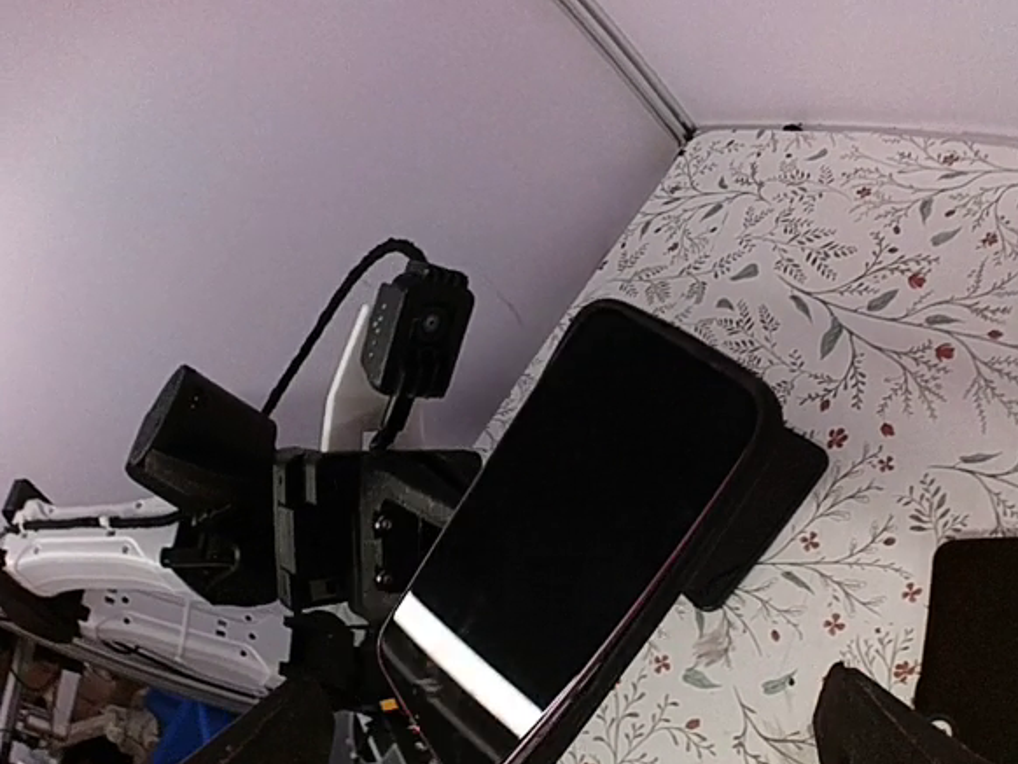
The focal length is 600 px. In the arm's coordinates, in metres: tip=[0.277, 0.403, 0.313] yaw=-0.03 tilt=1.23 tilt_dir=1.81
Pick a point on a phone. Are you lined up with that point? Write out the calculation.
Phone: at (569, 530)
Spot straight below the gripper: (884, 756)
Offset right in the picture ≈ -0.022 m
Offset up in the picture ≈ 0.058 m
Picture right, in the arm's axes = (cos(yaw), sin(yaw)) = (cos(-0.03), sin(-0.03)) = (1.000, -0.030)
Picture up, in the arm's axes = (-sin(yaw), cos(yaw)) = (0.030, 1.000)
Move = offset right × picture right + offset up × picture up = -0.022 × (1.000, -0.030) + 0.058 × (0.030, 1.000) = (-0.020, 0.059) m
Goal = tip + move = (0.277, 0.403) + (-0.020, 0.059) = (0.257, 0.462) m
Distance to move = √((-0.020)² + 0.059²) = 0.062 m
Lined up (within 0.02 m)? 0.062 ≥ 0.02, so no
